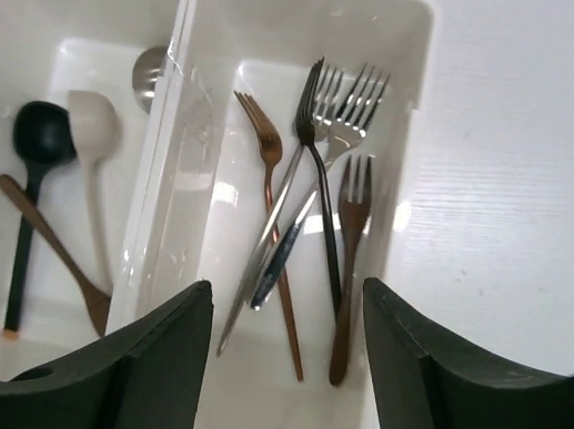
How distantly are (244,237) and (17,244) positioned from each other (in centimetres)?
16.8

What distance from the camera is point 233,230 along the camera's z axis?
1.068 feet

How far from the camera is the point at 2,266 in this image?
32.5 centimetres

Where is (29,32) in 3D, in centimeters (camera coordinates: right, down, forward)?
(-18.3, -12.9, 32.1)

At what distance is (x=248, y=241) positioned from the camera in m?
0.324

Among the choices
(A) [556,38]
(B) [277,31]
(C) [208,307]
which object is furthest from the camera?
(A) [556,38]

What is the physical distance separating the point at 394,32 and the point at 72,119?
0.219 metres

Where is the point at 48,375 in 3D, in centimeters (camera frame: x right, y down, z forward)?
(-4.0, 2.7, 7.4)

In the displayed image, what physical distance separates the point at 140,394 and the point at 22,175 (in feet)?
1.007

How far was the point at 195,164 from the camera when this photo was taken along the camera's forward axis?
0.944 feet

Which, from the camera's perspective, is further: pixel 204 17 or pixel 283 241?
pixel 283 241

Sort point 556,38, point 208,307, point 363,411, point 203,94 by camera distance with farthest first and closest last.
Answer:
point 556,38 → point 203,94 → point 363,411 → point 208,307

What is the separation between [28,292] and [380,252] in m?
0.263

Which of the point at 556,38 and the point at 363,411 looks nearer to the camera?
the point at 363,411

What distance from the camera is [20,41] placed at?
315 millimetres

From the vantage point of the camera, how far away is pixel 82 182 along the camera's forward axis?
0.337 metres

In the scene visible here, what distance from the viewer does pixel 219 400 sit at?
28.1cm

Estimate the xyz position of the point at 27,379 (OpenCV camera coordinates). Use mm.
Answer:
(-42, 27, 71)

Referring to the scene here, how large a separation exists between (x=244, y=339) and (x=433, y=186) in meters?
0.179

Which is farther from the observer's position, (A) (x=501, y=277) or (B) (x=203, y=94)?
(A) (x=501, y=277)

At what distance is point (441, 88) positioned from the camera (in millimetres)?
331

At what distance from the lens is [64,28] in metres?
0.340

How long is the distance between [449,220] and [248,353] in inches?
6.94
